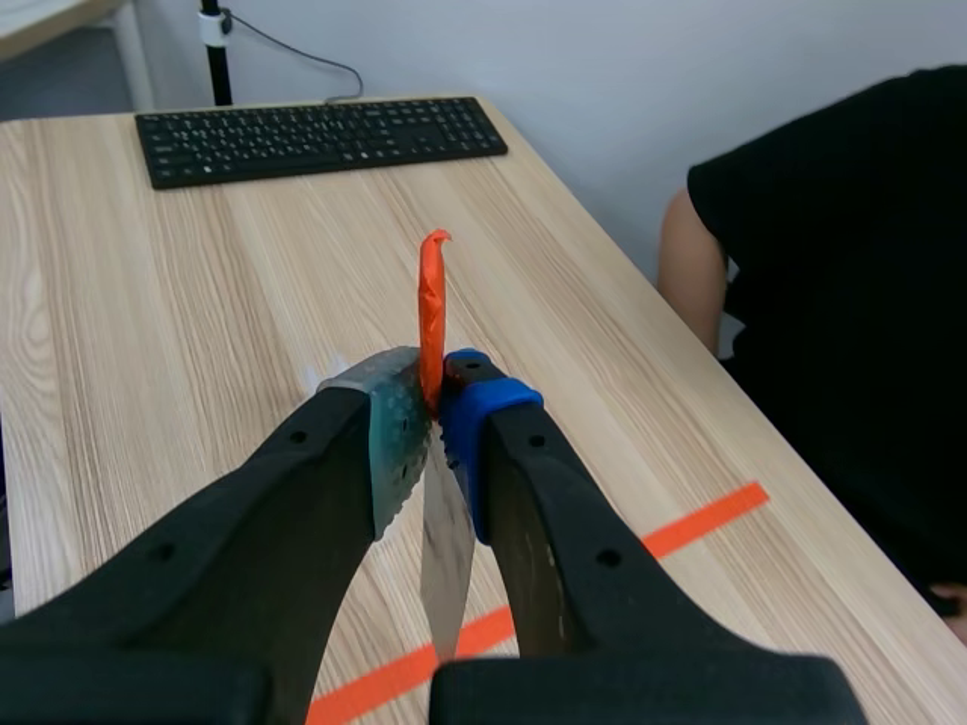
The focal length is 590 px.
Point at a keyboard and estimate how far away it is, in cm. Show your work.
Position in the image: (233, 144)
Opposite edges: (144, 152), (495, 130)
Size in pixels = sqrt((495 - 144)^2 + (152 - 130)^2) = 352 px
True size: about 40.5 cm
Depth = focal length * true size / size in pixels = 590 * 40.5 / 352 = 67.9 cm
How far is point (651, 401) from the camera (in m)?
0.55
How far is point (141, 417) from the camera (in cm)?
44.0
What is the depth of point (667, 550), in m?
0.46
